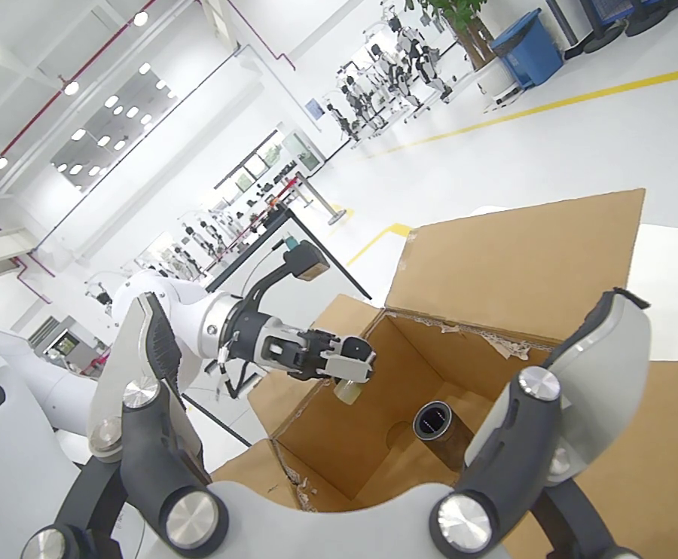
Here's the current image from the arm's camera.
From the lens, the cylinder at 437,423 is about 0.5 meters away.
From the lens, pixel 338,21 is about 5.4 meters away.
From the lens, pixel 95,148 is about 5.7 meters away.
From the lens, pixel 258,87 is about 5.6 meters away.
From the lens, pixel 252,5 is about 5.3 meters away.
